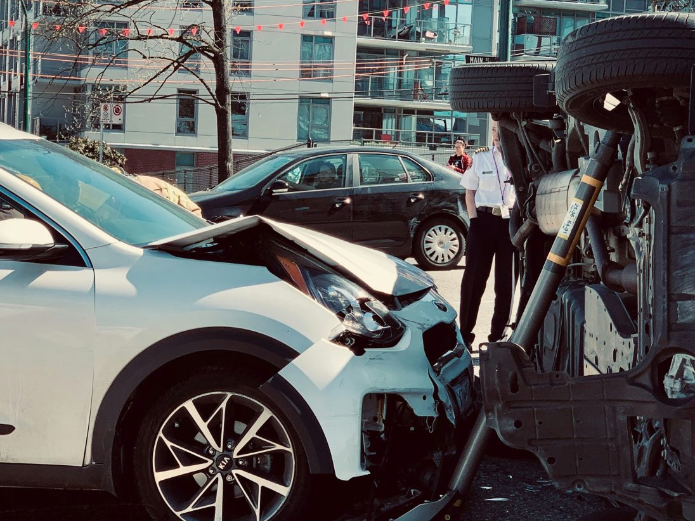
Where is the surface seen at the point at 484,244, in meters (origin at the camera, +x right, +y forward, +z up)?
(1.06, 9.34, 0.12)

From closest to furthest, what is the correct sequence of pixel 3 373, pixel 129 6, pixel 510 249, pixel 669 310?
1. pixel 669 310
2. pixel 3 373
3. pixel 510 249
4. pixel 129 6

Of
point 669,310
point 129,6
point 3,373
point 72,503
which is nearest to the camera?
point 669,310

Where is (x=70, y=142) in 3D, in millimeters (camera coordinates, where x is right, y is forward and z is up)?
(-9464, 41634, 4041)

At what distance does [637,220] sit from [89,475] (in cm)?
220

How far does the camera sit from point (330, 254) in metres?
4.89

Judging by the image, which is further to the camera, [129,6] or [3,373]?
[129,6]

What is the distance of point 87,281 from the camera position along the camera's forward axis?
453cm

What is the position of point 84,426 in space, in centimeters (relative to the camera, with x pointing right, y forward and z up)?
(-97, 447, -61)

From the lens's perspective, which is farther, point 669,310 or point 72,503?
point 72,503

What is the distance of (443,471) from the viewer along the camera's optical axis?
4.87m

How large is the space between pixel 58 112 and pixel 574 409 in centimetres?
5532

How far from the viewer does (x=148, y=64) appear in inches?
1829

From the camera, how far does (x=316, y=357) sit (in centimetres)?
447

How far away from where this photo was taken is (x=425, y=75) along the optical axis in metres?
55.9

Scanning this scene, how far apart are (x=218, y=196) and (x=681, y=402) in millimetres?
12340

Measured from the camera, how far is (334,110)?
5226 cm

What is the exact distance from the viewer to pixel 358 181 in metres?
16.5

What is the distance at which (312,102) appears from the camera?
51.8 meters

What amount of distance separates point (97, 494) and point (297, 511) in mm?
1397

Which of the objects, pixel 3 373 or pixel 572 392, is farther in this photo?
pixel 3 373

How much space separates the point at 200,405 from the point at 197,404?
1 cm

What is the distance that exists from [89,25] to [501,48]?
11.5 meters
